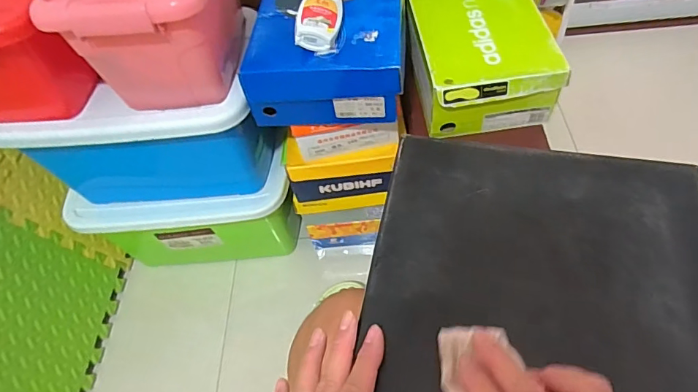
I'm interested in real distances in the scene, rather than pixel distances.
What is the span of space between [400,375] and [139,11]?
463mm

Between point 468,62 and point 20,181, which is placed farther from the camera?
point 20,181

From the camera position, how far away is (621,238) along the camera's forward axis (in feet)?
0.99

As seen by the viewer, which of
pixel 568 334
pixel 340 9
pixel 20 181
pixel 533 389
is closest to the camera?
pixel 533 389

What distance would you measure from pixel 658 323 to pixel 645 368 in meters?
0.03

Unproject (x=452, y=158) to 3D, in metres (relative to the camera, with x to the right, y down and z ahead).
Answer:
(0.084, -0.030, 0.356)

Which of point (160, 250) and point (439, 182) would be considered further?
point (160, 250)

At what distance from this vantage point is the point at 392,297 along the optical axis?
0.31 metres

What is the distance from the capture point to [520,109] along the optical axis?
65.8 centimetres

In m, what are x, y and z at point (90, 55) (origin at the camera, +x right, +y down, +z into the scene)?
(-0.308, -0.170, 0.571)

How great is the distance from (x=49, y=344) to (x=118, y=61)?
1.856 feet

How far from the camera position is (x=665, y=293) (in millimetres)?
278

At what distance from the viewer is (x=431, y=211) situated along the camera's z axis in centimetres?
33.5

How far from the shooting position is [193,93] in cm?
62.9

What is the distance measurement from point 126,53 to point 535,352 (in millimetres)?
554

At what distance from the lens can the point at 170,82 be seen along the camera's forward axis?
2.010 feet

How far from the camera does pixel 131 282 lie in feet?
3.37

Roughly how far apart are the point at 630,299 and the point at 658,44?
166.0 cm

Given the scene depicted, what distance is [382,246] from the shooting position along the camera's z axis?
328 millimetres

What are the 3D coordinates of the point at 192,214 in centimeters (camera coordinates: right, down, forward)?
(-28.7, 3.3, 87.7)

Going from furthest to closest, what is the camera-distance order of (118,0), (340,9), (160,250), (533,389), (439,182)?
(160,250) → (340,9) → (118,0) → (439,182) → (533,389)

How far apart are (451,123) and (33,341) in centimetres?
79.7

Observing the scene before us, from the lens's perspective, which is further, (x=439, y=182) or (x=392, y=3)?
(x=392, y=3)
